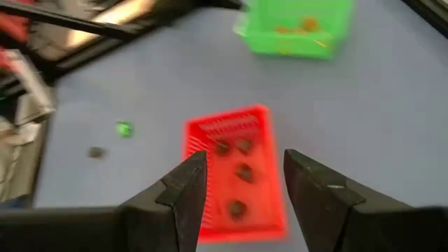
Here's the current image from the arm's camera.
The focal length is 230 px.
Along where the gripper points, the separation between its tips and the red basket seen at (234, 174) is 7 in.
